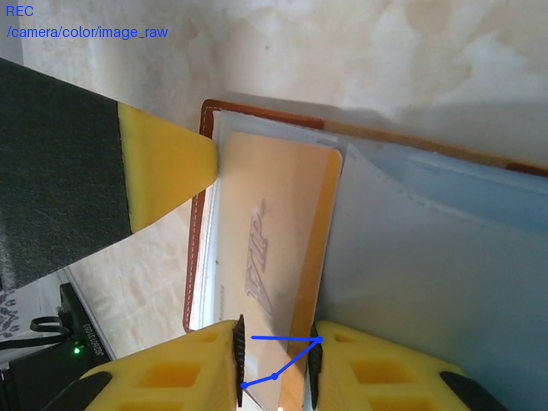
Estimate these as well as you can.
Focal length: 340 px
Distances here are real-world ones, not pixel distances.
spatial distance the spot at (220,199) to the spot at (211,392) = 7.7 centimetres
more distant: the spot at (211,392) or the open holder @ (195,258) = The open holder @ (195,258)
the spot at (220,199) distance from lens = 12.6 centimetres
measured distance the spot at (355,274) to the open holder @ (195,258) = 8.7 centimetres
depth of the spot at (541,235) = 6.0 centimetres
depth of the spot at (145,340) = 22.8 centimetres
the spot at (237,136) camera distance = 11.3 centimetres
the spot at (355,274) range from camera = 8.5 centimetres
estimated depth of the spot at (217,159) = 12.1 centimetres
